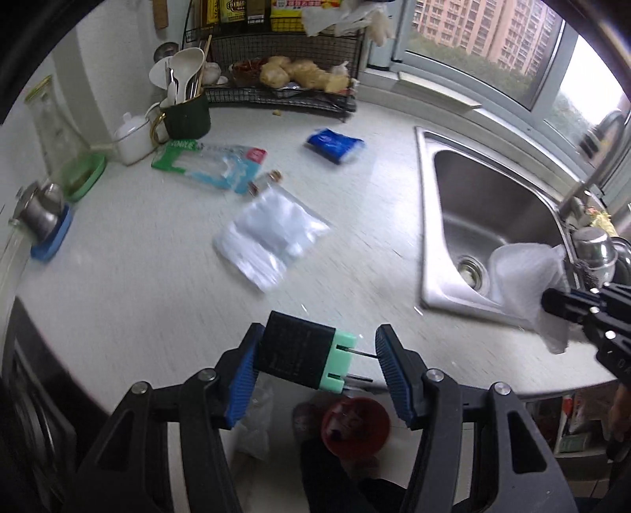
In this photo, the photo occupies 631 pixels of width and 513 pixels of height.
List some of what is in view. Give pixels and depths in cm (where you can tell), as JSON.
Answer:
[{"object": "plug adapter", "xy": [306, 356], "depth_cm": 9.7}, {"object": "pale speckled countertop", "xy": [129, 272], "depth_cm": 22.4}, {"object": "wide window", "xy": [493, 47]}, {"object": "red bin", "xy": [355, 424]}]

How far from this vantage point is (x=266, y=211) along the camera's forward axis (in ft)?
0.901

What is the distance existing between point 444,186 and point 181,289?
1.720 feet

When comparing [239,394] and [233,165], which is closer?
[239,394]

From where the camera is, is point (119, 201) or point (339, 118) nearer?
point (119, 201)

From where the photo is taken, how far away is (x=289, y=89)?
1.147ft

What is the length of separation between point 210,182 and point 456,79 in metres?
0.610

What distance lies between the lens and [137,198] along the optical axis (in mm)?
279

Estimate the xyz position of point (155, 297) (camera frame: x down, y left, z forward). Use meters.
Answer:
(0.034, 0.172, 0.214)

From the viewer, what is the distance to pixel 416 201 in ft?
0.986

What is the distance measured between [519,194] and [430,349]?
1.601 feet

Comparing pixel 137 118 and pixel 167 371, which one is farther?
pixel 137 118

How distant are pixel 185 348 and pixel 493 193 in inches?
24.90

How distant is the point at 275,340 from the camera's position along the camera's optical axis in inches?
3.94

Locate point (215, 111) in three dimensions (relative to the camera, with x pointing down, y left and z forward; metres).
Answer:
(-0.327, 0.217, 0.403)

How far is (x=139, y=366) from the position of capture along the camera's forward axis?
0.176 meters

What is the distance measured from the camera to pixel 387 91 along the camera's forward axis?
422 millimetres

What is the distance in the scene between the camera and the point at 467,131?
43.3 cm
